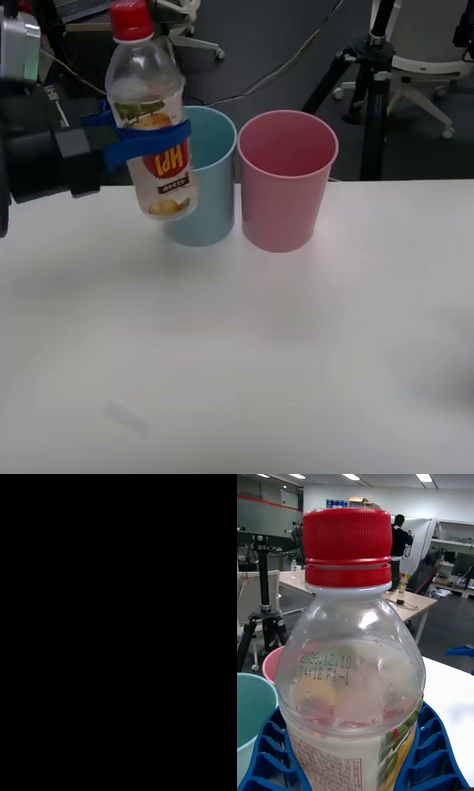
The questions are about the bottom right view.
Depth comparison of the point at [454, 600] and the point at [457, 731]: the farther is the point at [454, 600].
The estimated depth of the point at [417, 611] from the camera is 71.9 inches.
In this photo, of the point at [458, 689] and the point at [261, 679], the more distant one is the point at [458, 689].
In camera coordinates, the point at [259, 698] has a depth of 14.7 inches.
